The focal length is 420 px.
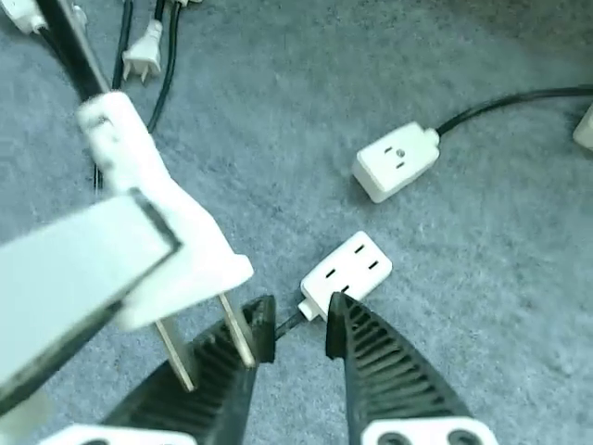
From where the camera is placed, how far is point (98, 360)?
235mm

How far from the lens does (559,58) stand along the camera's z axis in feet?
0.916

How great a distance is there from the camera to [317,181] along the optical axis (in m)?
0.258

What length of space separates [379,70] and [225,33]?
104 mm

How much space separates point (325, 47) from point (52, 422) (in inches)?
10.86

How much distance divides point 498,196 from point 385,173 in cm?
7.8

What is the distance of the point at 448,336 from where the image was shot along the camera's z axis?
24.4cm

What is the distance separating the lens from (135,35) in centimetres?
27.3

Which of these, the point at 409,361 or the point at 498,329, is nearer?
the point at 409,361

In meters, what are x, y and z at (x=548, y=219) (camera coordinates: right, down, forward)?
(0.149, -0.002, 0.259)

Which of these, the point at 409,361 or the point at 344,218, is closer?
the point at 409,361

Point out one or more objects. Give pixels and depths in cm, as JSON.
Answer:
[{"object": "white outlet socket", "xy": [347, 271], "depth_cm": 22.8}, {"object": "prongs", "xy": [238, 332], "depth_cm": 9.6}, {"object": "carpet", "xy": [482, 307], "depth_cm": 24.7}]

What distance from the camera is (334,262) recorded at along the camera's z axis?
0.228 meters

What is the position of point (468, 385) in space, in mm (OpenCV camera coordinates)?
(91, 92, 238)

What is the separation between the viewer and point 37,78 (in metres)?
0.266

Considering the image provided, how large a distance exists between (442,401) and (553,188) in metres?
0.228

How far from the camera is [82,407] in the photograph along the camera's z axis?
0.230 metres
